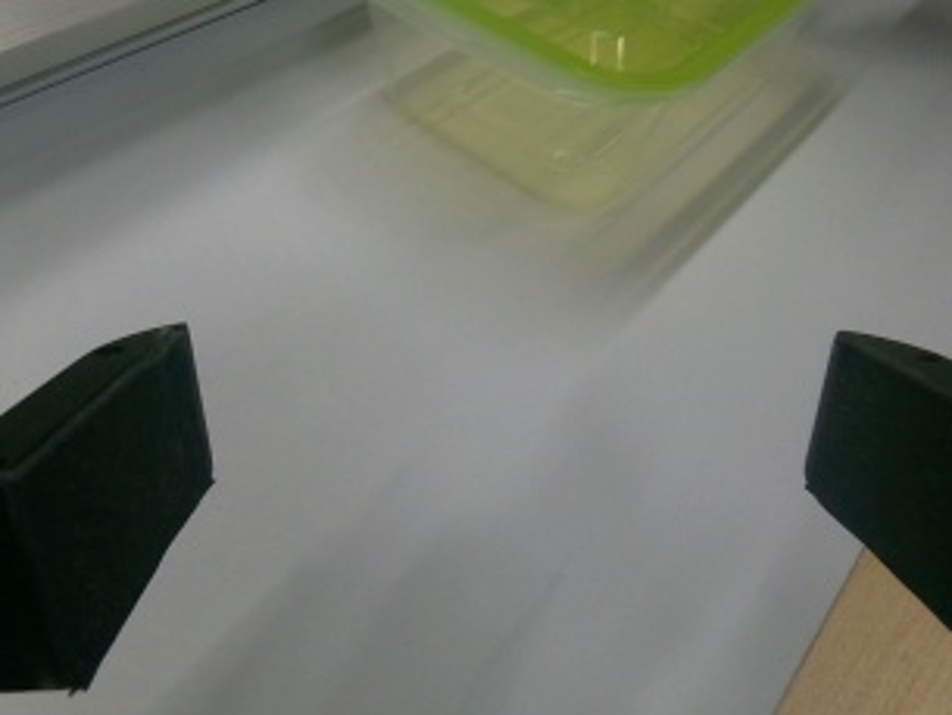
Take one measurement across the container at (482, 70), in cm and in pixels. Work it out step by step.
True size ≈ 12.1 cm
Opposite edges: (397, 104), (744, 104)
Size in the image = 744 - 397 = 347 px
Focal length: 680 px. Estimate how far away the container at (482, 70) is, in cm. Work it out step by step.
Distance = focal length × true size / size in the image = 680 × 12.1 / 347 = 23.7 cm
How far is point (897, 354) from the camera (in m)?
0.083
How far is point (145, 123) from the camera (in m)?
0.202
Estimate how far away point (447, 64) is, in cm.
23.2
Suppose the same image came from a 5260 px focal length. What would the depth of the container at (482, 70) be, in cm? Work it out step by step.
Distance = focal length × true size / size in the image = 5260 × 12.1 / 347 = 183.4 cm
